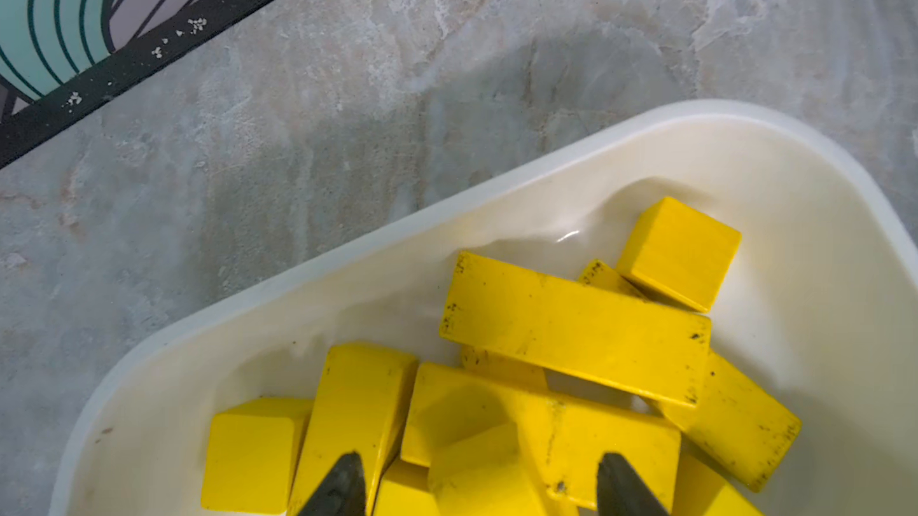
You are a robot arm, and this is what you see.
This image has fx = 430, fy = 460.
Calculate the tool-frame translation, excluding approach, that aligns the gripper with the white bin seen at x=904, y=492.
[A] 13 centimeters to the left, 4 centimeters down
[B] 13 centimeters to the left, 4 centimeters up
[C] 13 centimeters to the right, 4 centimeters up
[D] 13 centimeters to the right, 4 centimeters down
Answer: [D] 13 centimeters to the right, 4 centimeters down
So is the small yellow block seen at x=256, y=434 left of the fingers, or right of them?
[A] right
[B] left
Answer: [B] left
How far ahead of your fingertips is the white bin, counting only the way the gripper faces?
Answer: 2 centimeters
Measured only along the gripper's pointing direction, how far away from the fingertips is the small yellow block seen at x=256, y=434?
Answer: 4 centimeters
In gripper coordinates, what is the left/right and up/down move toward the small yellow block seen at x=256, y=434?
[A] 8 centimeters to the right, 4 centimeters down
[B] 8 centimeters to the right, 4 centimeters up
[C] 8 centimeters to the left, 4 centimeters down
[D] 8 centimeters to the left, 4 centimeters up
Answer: [C] 8 centimeters to the left, 4 centimeters down
